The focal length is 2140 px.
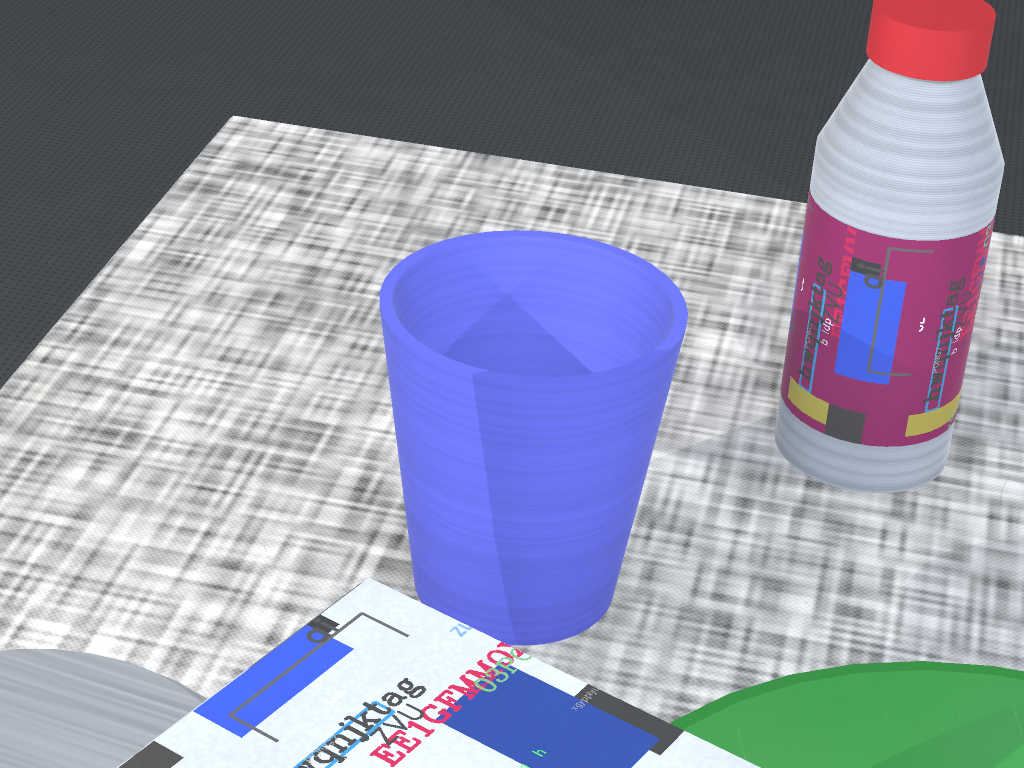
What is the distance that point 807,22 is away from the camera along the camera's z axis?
2820mm

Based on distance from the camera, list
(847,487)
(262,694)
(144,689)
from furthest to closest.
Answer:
(847,487), (144,689), (262,694)

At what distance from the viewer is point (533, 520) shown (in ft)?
1.59

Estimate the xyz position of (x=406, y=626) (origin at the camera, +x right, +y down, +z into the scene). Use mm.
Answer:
(-13, 30, 264)

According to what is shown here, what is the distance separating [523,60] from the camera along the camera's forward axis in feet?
8.73

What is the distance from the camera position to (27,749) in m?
0.31

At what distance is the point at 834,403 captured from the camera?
0.56m

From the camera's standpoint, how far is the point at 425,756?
244mm

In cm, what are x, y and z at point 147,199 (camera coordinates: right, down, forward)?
(-39.0, -19.7, 228.6)

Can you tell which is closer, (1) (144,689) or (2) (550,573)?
(1) (144,689)

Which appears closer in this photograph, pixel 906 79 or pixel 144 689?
pixel 144 689

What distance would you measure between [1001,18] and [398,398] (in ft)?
8.30

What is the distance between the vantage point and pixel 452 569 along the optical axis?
19.72 inches

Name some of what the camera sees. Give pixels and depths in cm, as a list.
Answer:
- cup (525, 447): 47.0 cm

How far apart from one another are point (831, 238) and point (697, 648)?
0.366ft

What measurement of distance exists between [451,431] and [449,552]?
0.123ft

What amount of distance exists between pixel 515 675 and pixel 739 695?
0.19 metres

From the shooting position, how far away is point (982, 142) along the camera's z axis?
0.53 metres
